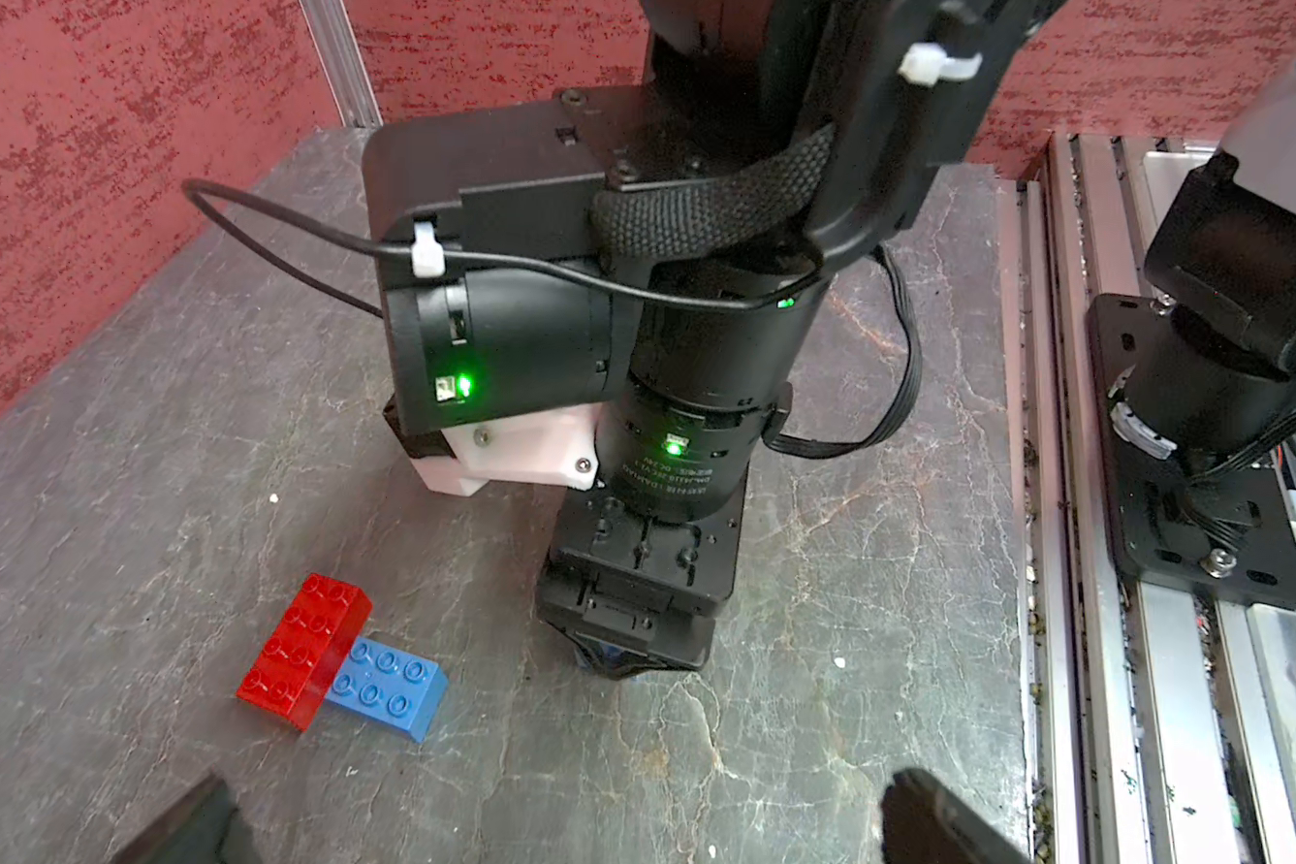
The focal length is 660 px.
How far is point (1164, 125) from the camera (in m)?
0.528
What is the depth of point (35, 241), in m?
0.520
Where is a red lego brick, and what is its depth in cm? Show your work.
Location: (307, 648)
Endpoints: (275, 629), (340, 666)
Size in the image = √((340 - 275)² + (666 - 629)²) = 75 px
Actual size ≈ 3.7 cm
Depth = focal length · actual size / size in the image = 660 · 3.7 / 75 = 32.6 cm
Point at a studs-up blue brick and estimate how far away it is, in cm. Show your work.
Location: (391, 685)
Endpoints: (343, 664), (437, 708)
Size in the image = √((437 - 343)² + (708 - 664)²) = 104 px
Actual size ≈ 5.2 cm
Depth = focal length · actual size / size in the image = 660 · 5.2 / 104 = 33.0 cm
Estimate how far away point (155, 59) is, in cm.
58.0
